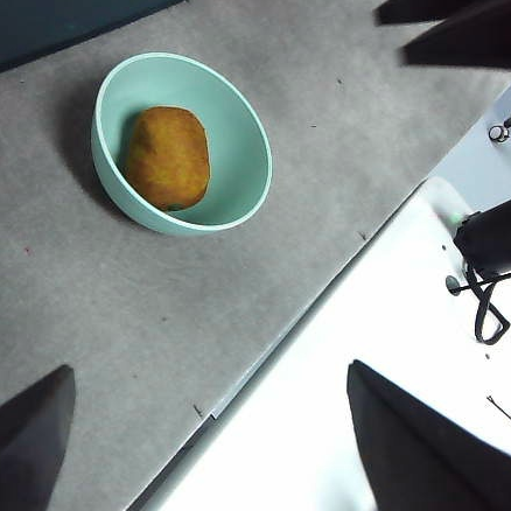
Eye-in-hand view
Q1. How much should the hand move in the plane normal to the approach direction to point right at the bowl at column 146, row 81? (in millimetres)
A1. 45 mm to the left; 53 mm up

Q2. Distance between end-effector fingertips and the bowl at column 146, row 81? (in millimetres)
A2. 272 mm

